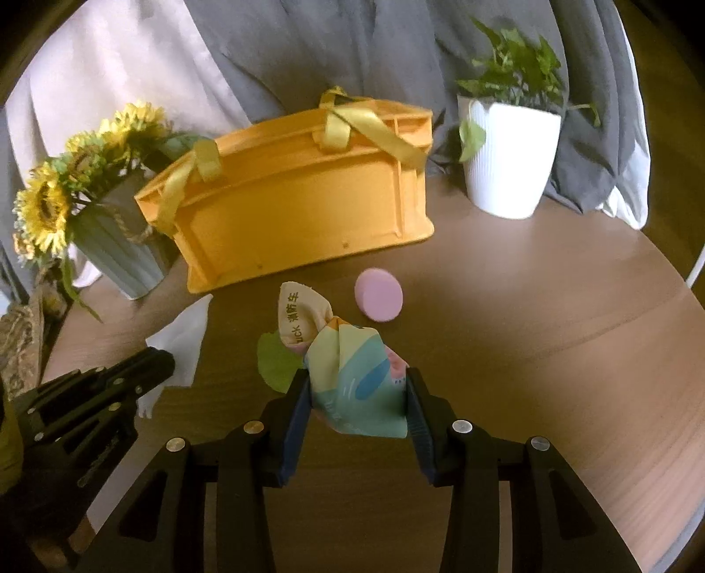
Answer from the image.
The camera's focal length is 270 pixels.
The real-world width of the pink egg-shaped sponge is close to 1.5 inches.
Going straight from the white potted plant seen at (x=510, y=120) to the pink egg-shaped sponge seen at (x=378, y=291) covers 9.4 inches.
